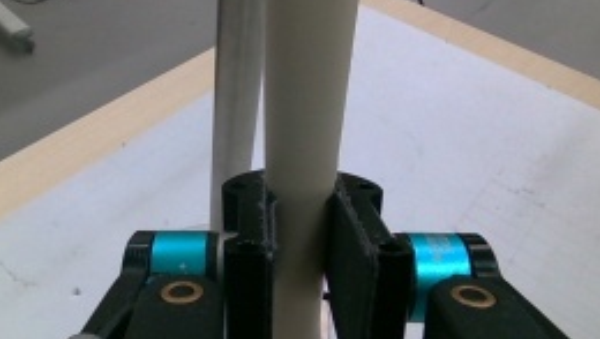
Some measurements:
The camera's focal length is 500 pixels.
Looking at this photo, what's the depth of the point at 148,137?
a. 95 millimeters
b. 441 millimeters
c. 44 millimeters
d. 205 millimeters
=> b
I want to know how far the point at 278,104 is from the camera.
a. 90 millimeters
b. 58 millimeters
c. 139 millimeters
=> a
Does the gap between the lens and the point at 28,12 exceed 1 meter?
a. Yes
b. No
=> a
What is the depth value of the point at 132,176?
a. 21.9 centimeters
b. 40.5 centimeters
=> b
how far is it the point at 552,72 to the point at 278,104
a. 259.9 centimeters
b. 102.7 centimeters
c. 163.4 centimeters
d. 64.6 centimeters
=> d
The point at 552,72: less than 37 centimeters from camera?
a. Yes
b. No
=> b
